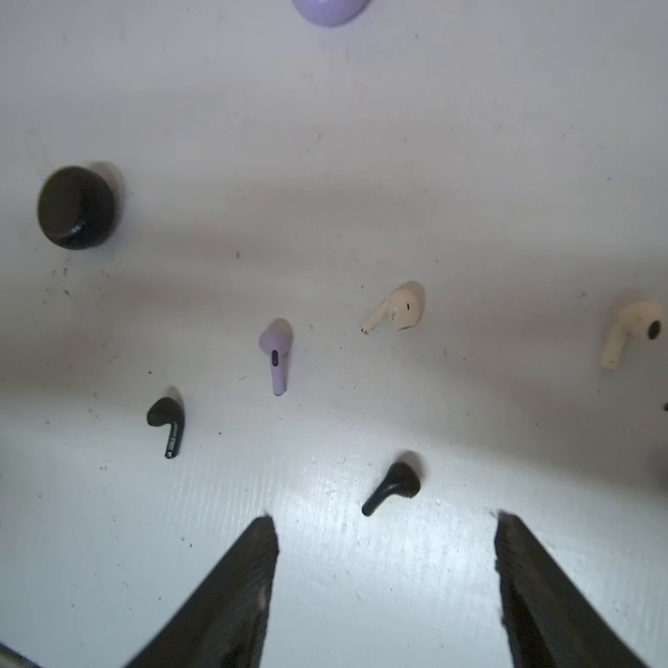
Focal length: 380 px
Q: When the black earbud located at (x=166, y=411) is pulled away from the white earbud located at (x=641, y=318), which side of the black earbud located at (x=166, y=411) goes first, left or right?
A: left
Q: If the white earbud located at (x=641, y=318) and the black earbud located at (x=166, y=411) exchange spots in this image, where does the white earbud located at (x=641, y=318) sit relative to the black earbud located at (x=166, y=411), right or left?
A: left
